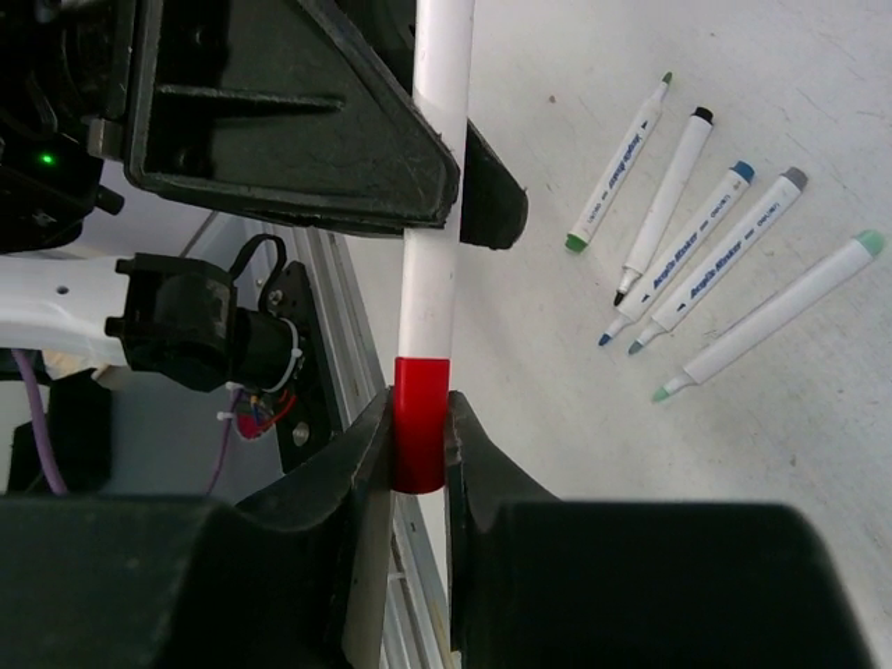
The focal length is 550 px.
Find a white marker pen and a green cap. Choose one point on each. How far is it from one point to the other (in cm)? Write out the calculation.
White marker pen: at (732, 187), depth ≈ 26.2 cm
Green cap: at (869, 240), depth ≈ 22.0 cm
Gap across the image ≈ 4.8 cm
Depth gap = 26.2 - 22.0 = 4.2 cm
Total distance = √(gap across the image² + depth gap²) = √(4.8² + 4.2²) = 6.4 cm
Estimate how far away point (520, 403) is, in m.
0.323
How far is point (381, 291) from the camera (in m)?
0.437
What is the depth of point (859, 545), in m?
0.205
